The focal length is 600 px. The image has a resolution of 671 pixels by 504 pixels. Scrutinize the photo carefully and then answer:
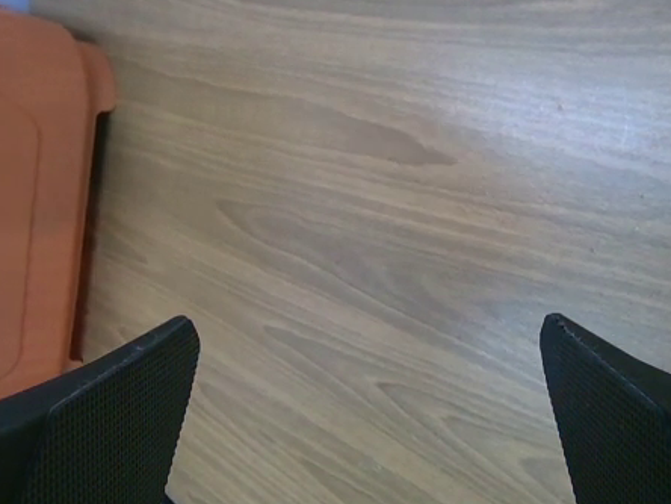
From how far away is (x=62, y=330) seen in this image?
0.548 metres

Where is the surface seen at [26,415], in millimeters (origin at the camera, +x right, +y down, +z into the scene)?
(-46, 24, 92)

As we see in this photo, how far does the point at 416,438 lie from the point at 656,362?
13.5 cm

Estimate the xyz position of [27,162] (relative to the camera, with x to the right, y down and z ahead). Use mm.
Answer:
(-233, -68, 472)

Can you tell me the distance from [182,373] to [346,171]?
217mm

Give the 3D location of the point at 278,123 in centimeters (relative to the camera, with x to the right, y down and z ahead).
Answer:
(-3.5, -8.1, 37.8)

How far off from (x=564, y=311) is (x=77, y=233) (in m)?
0.421

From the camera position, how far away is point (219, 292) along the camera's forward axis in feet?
1.412

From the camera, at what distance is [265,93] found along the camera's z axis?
38.6cm

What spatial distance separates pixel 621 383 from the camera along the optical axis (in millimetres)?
94

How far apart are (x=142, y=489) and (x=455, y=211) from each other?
0.210 m

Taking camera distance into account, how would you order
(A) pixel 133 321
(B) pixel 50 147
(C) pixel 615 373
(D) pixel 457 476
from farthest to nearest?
1. (A) pixel 133 321
2. (B) pixel 50 147
3. (D) pixel 457 476
4. (C) pixel 615 373

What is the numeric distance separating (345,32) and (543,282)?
18.0 cm

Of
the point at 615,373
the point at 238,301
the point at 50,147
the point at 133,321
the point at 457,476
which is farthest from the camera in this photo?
the point at 133,321

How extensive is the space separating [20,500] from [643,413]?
89 mm

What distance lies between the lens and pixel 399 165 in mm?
315

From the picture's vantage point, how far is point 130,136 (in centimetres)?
50.2

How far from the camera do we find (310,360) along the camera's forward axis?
37.0 centimetres

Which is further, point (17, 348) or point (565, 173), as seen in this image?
point (17, 348)

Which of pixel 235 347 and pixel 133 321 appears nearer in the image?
pixel 235 347

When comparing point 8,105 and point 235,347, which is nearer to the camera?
point 235,347

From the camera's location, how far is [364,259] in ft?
1.100

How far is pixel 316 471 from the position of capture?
1.222ft
